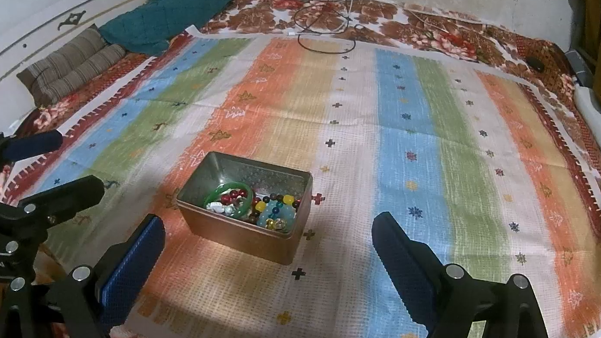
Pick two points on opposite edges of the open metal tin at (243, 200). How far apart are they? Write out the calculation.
Actual size ≈ 11.2 cm
Edge pixels: (229, 247), (256, 160)
Apparent size = √((256 − 229)² + (247 − 160)²) = 91 px
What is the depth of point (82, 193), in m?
0.117
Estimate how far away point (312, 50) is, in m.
0.719
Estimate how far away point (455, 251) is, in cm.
26.7
